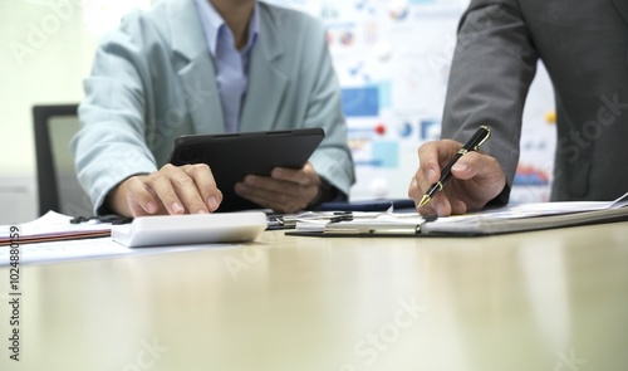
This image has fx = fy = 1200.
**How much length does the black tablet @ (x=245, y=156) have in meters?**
~0.22 meters

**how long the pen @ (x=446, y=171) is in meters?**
~0.14 meters

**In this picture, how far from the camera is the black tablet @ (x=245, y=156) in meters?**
~1.75 meters

